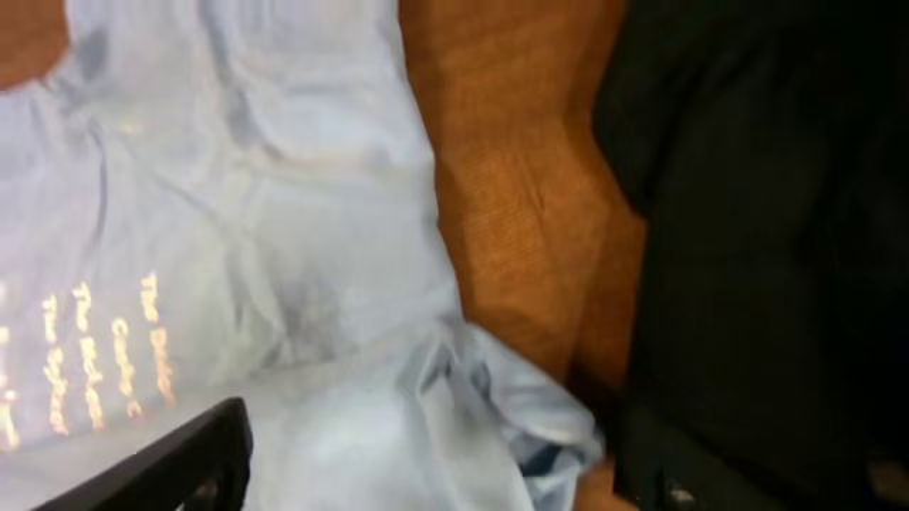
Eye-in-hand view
Prompt: How far is the black garment seen at x=769, y=243 from my fingertips? Reply in plain English.
Response: I estimate 0.117 meters.

